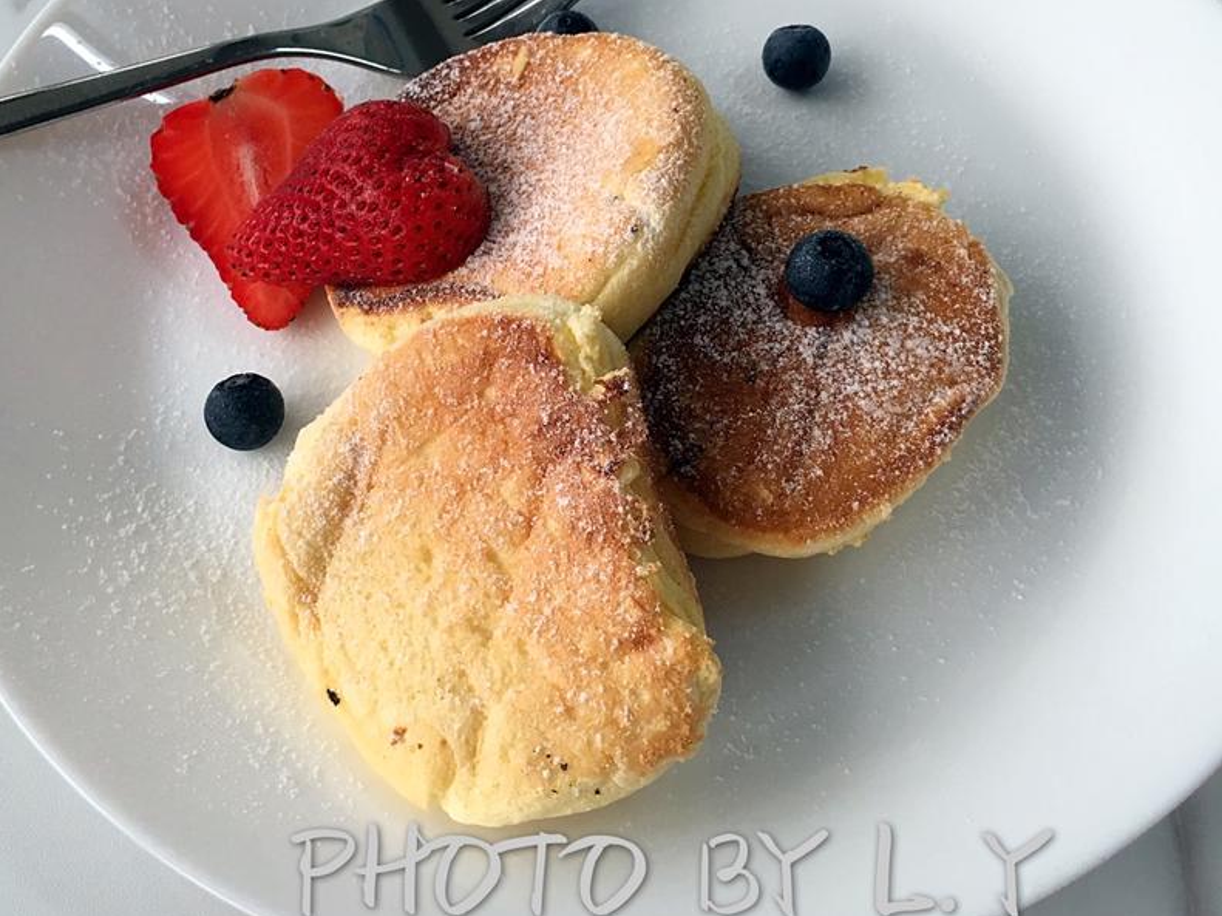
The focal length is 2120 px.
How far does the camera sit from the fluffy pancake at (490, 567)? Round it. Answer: It's 33 cm away.
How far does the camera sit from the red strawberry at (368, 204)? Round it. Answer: It's 36 cm away.
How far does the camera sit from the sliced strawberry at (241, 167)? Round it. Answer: It's 39 cm away.
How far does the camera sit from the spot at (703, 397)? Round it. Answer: It's 36 cm away.
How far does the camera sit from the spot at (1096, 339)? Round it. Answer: It's 38 cm away.
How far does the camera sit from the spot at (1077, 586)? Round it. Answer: It's 35 cm away.
